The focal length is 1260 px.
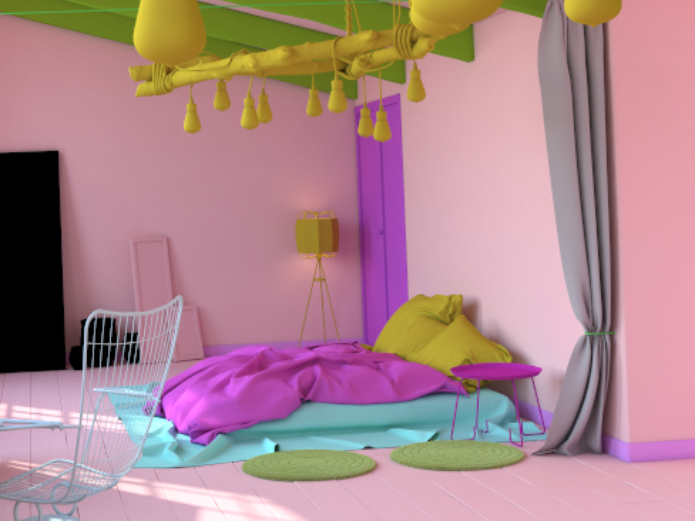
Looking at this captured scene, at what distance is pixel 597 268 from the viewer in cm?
775

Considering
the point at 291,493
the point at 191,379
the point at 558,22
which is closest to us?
the point at 291,493

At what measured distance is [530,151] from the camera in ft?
29.4

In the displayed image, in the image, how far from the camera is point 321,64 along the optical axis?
25.6ft

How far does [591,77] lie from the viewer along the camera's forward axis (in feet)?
25.3

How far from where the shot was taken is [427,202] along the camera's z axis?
11.2 metres

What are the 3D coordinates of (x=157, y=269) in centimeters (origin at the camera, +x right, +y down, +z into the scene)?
(-196, 10, 1294)

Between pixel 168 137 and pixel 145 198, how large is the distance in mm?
683

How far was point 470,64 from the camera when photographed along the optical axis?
394 inches

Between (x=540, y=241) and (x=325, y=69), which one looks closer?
(x=325, y=69)

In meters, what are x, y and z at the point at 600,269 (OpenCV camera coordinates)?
(1.51, 0.05, 7.84)

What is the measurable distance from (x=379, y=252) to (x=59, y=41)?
12.9 ft

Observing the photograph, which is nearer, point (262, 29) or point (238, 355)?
point (238, 355)

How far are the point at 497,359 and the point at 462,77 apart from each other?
238 centimetres

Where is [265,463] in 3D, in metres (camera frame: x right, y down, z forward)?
(-0.50, 1.23, 7.78)

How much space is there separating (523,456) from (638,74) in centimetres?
241

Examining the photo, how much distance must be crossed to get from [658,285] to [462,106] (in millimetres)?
2962

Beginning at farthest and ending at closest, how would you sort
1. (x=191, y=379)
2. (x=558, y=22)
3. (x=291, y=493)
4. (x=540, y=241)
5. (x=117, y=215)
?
(x=117, y=215) → (x=191, y=379) → (x=540, y=241) → (x=558, y=22) → (x=291, y=493)

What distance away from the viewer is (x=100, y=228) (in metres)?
12.9

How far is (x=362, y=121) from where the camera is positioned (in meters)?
7.69

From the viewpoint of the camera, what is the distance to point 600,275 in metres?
7.86

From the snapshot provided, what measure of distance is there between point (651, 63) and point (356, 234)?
6140 mm

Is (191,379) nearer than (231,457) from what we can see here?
No
